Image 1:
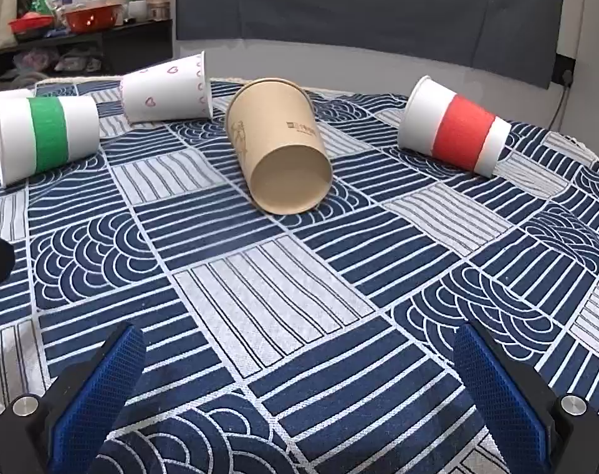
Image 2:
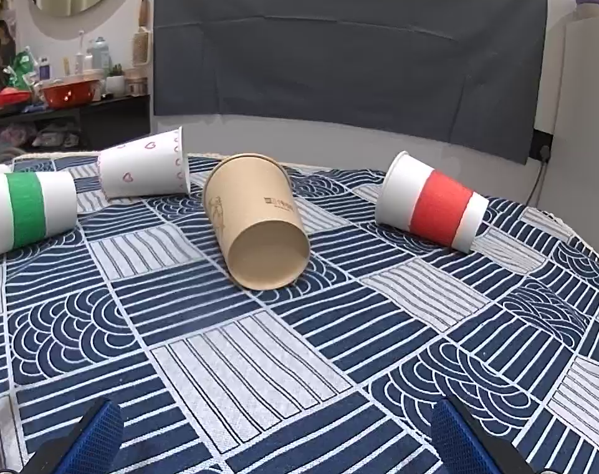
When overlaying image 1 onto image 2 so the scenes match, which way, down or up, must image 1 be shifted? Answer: down
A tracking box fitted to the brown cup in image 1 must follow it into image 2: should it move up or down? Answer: down
